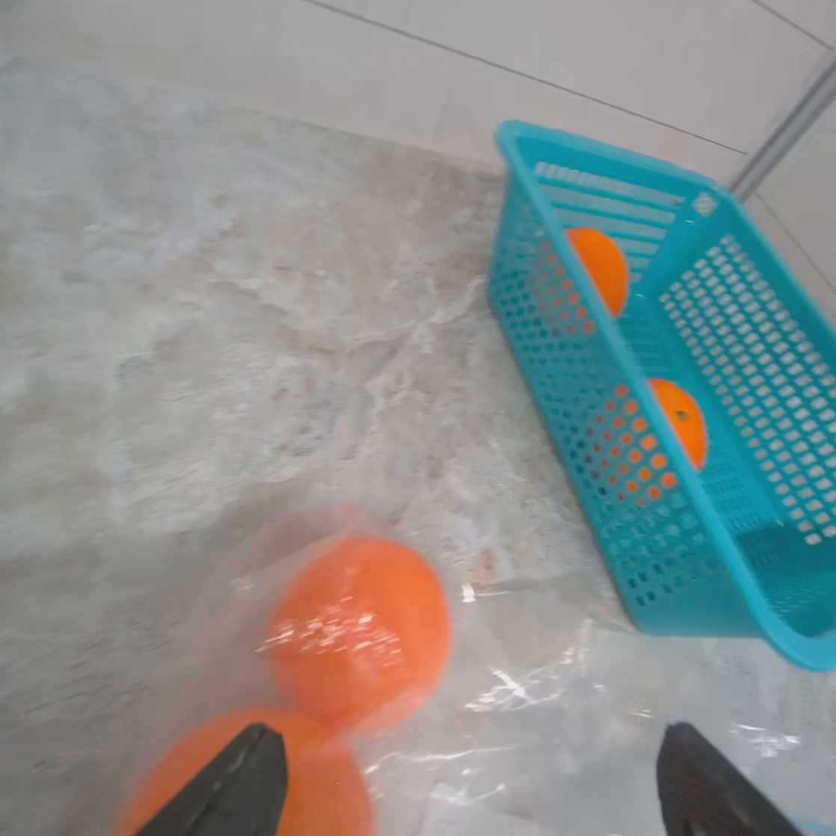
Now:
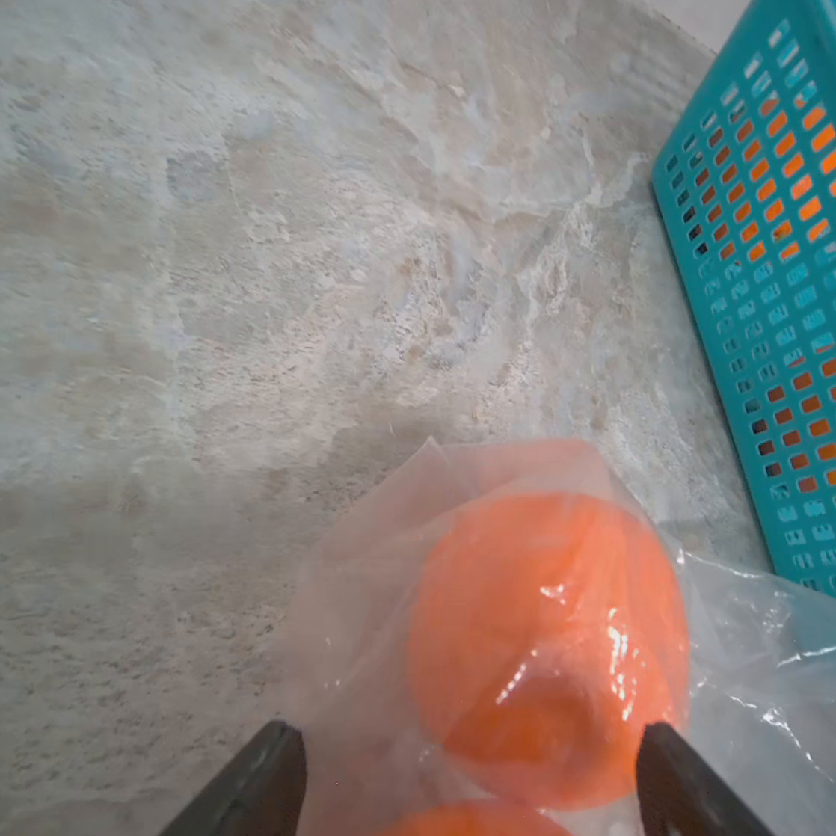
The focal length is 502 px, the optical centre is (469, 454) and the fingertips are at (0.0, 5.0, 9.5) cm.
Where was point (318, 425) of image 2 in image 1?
[210, 502]
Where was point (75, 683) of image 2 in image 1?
[58, 657]
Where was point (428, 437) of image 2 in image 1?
[290, 500]
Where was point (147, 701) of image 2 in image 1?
[100, 666]
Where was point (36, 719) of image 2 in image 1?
[35, 677]
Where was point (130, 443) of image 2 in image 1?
[91, 526]
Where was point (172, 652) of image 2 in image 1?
[115, 639]
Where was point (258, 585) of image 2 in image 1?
[169, 599]
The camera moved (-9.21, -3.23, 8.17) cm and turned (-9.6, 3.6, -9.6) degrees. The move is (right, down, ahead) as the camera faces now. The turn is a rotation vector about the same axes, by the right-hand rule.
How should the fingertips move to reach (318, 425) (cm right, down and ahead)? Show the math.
In image 1: (210, 502)
Lens distortion: small
Without the rotation = (210, 502) rotated by (9.6, -3.6, 9.6) degrees = (170, 370)
Disparity in x = 170 - 318 = -148 px
Pixels from centre = 170 - 469 = -299 px
Depth = (focal length * move right - pixels from centre * move ahead) / disparity = (502 * (-9.21) - (-299) * 8.17) / (-148) = (-4623.42 - (-2442.83)) / (-148) = -2180.59 / (-148) = 14.7 cm
Right of the camera = (x - centre x) * depth / focal length = (318 - 469) * 14.7 / 502 = -4.4 cm
Down from the camera = (y - centre y) * depth / focal length = (425 - 454) * 14.7 / 502 = -0.8 cm
Offset = (right, down, depth) - fingertips = (-4.4, -0.8, 14.7) - (0.0, 5.0, 9.5) = (-4.4, -5.8, 5.2) cm
Is that point where the fingertips would close? no
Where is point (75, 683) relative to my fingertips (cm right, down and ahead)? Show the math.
In image 1: (58, 657)
Lens distortion: small
Without the rotation = (58, 657) rotated by (9.6, -3.6, 9.6) degrees = (-1, 500)
Disparity in y = 500 - 683 = -183 px
Pixels from centre = 500 - 454 = 46 px
Depth = (focal length * move down - pixels from centre * move ahead) / disparity = (502 * (-3.23) - 46 * 8.17) / (-183) = (-1621.46 - 375.82) / (-183) = -1997.28 / (-183) = 10.9 cm
Right of the camera ~ -8.6 cm
Down from the camera ~ 4.6 cm
Offset = (right, down, depth) - fingertips = (-8.6, 4.6, 10.9) - (0.0, 5.0, 9.5) = (-8.6, -0.4, 1.4) cm
Is that point where the fingertips would close? no
